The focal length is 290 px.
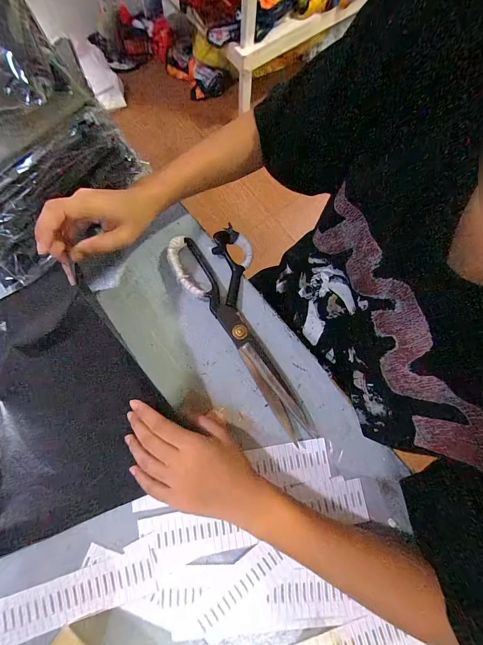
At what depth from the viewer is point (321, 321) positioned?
1.296ft

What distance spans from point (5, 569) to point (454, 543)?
0.474 metres

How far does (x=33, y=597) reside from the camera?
299 millimetres

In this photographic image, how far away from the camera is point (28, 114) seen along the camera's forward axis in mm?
250

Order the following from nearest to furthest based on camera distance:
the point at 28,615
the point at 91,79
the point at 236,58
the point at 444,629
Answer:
1. the point at 444,629
2. the point at 28,615
3. the point at 236,58
4. the point at 91,79

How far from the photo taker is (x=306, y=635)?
303mm

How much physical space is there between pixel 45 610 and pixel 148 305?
33.8 centimetres

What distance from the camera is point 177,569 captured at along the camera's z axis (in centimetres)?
30.9

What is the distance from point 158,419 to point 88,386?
11.3 centimetres

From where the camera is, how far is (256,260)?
1230 millimetres

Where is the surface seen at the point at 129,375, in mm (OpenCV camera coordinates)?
(-131, 62, 335)

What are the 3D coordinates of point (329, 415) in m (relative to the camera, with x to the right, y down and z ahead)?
(0.109, 0.114, 0.354)

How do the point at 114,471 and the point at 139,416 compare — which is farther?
the point at 114,471

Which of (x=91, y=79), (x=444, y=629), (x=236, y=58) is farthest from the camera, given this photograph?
(x=91, y=79)

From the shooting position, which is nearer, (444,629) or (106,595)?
(444,629)

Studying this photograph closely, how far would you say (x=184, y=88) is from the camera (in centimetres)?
132.8

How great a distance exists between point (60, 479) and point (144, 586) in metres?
0.144

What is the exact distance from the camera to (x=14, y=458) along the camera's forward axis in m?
0.322

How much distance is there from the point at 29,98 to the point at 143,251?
0.185m

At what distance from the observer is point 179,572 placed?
12.15 inches

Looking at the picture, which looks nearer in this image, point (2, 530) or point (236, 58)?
point (2, 530)

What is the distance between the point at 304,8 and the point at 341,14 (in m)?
0.192

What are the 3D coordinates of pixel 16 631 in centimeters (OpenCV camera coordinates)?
(-22.8, 31.3, 29.1)
